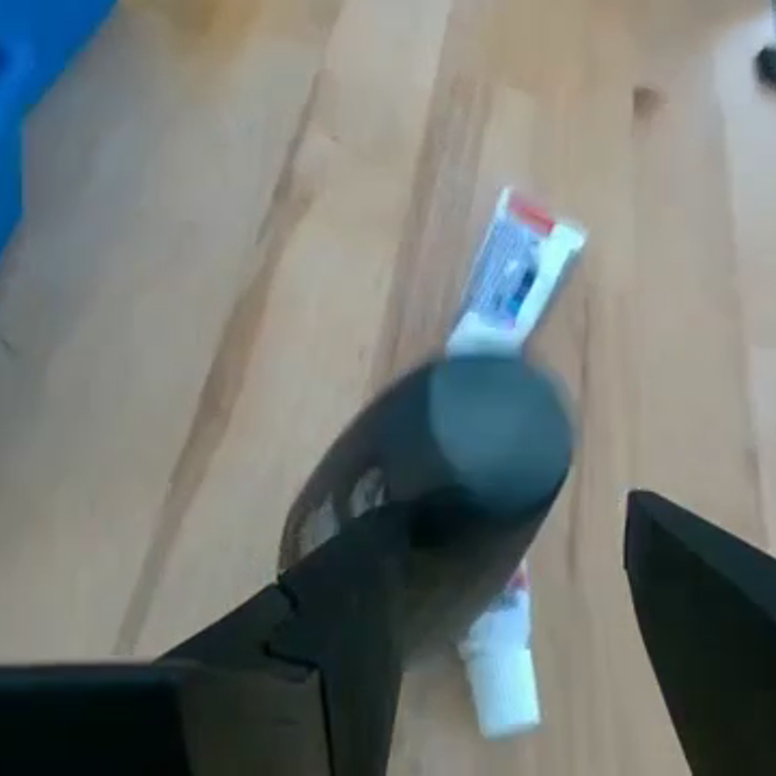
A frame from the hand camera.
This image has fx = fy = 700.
1. Which of the thumb-sized dark bottle at (455, 449) or the white cap at (499, 667) could a straight wire from the camera reach using the shorter length?
The thumb-sized dark bottle
2. In a camera frame with z pointing forward, is the z-offset from the white cap at (499, 667) to the thumb-sized dark bottle at (455, 449) negative or positive?
Negative
